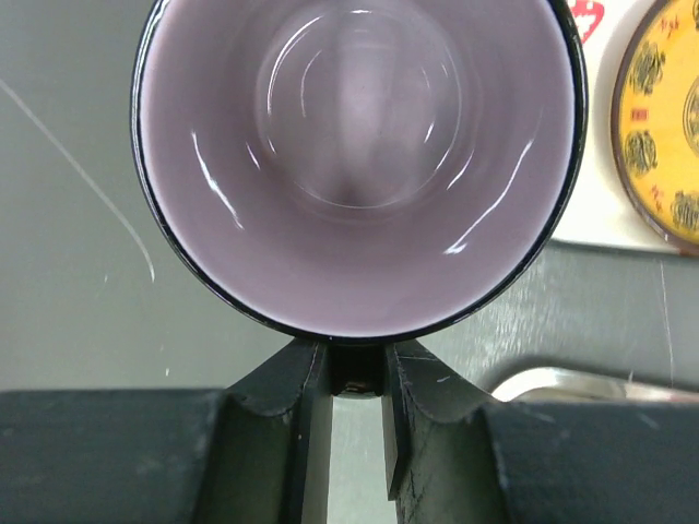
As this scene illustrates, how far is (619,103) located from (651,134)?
0.95 inches

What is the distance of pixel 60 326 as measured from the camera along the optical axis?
24.5 centimetres

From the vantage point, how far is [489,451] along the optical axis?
3.1cm

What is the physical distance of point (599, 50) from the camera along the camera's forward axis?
0.673 ft

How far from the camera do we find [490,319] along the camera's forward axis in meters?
0.241

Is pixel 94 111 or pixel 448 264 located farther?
pixel 94 111

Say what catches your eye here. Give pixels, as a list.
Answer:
- mug (360, 164)

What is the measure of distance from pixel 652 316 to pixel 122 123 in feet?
1.017

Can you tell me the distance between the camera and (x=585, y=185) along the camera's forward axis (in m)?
0.218

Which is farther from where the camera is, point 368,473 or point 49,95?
point 368,473

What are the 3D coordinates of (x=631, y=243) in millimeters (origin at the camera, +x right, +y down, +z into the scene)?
(146, -10, 223)

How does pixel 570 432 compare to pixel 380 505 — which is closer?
pixel 570 432

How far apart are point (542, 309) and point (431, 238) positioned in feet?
0.506

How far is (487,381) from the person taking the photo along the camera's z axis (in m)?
0.248

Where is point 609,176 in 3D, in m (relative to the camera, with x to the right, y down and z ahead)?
(0.131, -0.044, 0.216)

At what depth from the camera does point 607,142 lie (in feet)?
0.698

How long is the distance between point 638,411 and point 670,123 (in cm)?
23.8

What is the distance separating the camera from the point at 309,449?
65 millimetres
